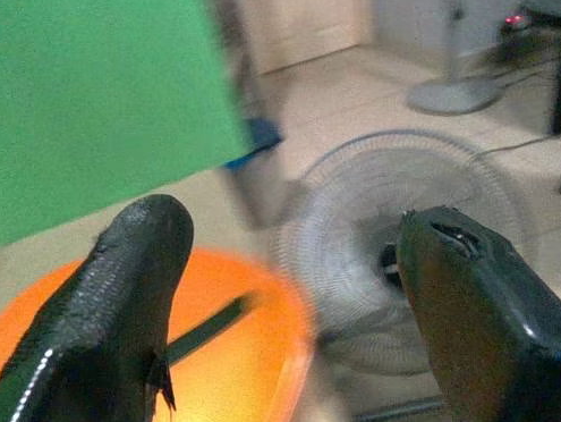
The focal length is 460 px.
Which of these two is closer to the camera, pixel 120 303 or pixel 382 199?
pixel 120 303

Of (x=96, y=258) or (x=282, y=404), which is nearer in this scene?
(x=96, y=258)

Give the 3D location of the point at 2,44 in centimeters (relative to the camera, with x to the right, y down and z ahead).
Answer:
(-21.6, -12.9, 34.7)

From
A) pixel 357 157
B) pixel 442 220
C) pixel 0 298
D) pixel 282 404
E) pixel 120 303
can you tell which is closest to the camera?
pixel 120 303

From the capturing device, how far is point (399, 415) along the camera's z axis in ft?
2.87

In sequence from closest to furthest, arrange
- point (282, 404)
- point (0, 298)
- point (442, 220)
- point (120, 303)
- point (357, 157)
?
point (120, 303)
point (442, 220)
point (282, 404)
point (0, 298)
point (357, 157)

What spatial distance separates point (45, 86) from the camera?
1.222 ft

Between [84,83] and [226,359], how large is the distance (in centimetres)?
26.0

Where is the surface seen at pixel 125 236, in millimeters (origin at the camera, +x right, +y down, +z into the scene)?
(-26, 4, 78)

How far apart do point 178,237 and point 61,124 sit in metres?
0.35

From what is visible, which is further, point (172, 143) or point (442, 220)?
point (172, 143)

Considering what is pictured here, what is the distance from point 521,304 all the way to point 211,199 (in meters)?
0.37

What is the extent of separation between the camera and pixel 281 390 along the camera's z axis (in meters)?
0.22

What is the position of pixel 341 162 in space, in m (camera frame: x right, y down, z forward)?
(0.105, -0.084, 0.826)

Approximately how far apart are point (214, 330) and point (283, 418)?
77 mm

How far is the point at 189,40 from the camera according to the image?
39.1 centimetres

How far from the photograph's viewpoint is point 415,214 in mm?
97

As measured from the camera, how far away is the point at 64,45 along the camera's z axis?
1.187 feet

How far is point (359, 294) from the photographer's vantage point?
830 mm

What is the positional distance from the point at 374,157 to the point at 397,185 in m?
0.07

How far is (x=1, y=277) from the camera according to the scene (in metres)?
0.39

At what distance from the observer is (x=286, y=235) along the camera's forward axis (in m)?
0.84

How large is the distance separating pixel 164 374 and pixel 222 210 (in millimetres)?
321
